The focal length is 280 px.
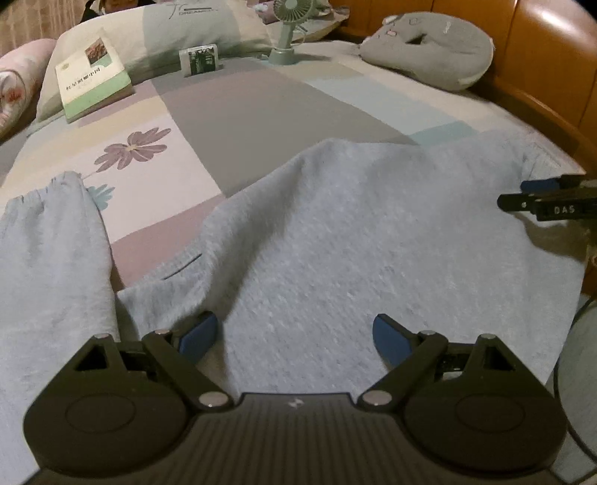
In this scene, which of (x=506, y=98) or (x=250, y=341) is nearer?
(x=250, y=341)

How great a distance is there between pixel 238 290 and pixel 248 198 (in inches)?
2.53

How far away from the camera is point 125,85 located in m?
0.43

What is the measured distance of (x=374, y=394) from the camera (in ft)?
0.20

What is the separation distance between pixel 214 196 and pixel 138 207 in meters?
0.07

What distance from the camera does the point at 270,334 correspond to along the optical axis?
0.15 m

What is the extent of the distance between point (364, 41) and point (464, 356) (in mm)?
827

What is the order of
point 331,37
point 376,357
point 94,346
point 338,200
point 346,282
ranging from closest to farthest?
1. point 94,346
2. point 376,357
3. point 346,282
4. point 338,200
5. point 331,37

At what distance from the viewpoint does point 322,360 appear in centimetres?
14.1

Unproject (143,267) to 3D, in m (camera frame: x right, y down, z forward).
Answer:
(-0.111, 0.011, 0.181)

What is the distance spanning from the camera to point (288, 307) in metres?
0.16

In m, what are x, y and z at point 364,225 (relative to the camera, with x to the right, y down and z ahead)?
(0.051, -0.020, 0.202)

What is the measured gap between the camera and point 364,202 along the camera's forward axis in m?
0.22

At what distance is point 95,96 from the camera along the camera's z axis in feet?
1.34

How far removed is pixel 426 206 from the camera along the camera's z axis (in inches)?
8.52

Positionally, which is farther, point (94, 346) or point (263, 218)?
point (263, 218)

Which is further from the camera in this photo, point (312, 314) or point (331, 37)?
point (331, 37)

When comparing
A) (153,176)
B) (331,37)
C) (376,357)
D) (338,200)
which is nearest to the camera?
(376,357)

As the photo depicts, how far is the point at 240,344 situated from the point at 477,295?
16.2cm

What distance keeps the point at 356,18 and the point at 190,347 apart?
1.15 metres

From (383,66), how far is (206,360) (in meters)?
0.74

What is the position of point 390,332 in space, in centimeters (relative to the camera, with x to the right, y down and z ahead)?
(4.5, 3.9, 12.4)

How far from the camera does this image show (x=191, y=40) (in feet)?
1.63
